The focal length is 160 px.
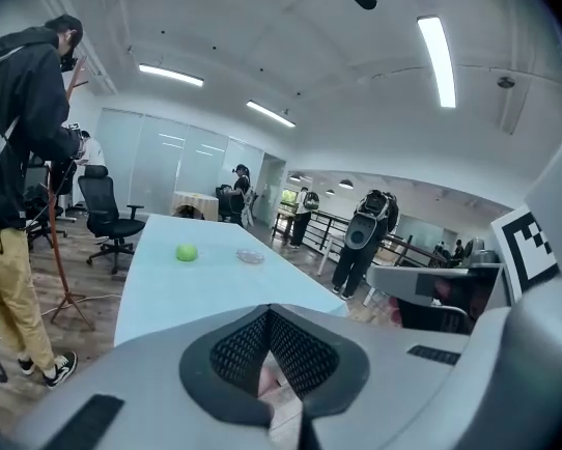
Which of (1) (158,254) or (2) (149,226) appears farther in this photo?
(2) (149,226)

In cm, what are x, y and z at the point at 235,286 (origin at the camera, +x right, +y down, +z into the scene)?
(-16.9, 23.6, 55.0)

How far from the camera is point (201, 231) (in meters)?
0.991

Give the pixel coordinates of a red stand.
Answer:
[57,246]

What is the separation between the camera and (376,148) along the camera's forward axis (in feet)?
9.662

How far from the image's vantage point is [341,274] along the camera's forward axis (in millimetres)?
2113

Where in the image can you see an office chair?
(102,213)

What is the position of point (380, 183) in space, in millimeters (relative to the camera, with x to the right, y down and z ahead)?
(2439, -1034, 3496)

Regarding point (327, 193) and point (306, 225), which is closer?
point (306, 225)

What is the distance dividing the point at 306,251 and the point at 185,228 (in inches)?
132.60

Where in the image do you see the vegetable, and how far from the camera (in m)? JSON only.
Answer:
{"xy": [185, 253], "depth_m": 0.586}

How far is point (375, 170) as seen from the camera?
2.987 meters

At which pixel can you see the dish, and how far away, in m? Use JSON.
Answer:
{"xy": [249, 258], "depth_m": 0.806}

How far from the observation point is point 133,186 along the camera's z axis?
2.491 meters

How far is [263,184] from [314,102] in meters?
3.157

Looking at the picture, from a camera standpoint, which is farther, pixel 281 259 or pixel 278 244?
pixel 278 244

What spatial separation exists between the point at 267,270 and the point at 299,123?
4.922m

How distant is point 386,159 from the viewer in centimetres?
281.8

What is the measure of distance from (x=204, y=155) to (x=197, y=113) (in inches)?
40.90

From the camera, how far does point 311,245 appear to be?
4.400 m

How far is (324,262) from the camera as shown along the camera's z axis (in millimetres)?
2649
